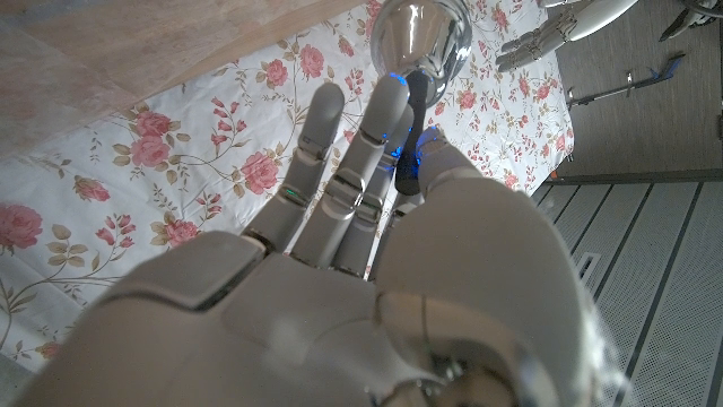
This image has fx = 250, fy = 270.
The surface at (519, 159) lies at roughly 102 centimeters from the camera.
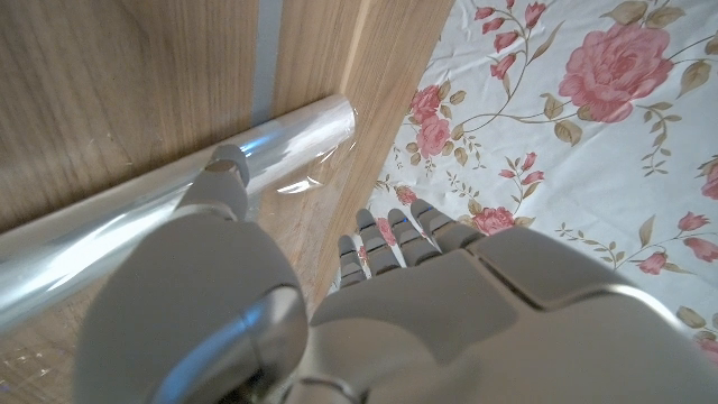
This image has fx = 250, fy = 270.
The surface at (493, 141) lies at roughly 35 centimeters from the camera.
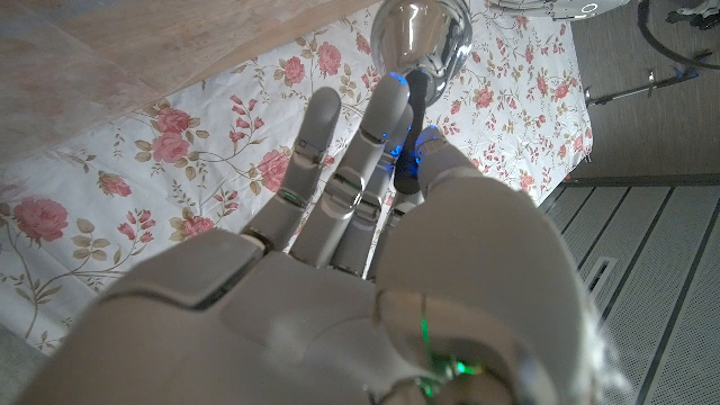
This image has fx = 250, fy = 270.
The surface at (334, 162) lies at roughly 65 centimeters from the camera.
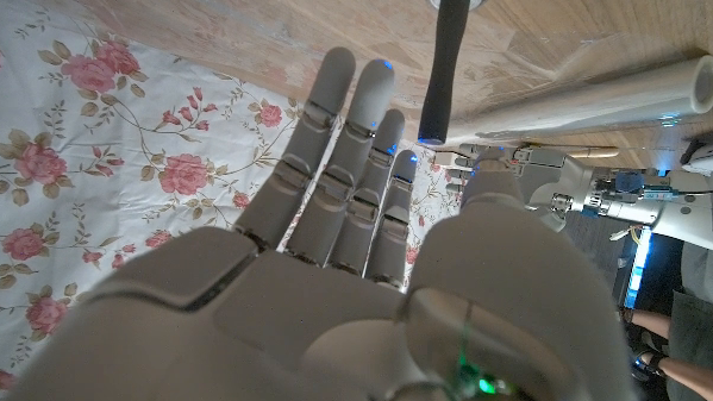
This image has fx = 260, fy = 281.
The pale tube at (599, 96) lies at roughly 29 centimeters from the camera.
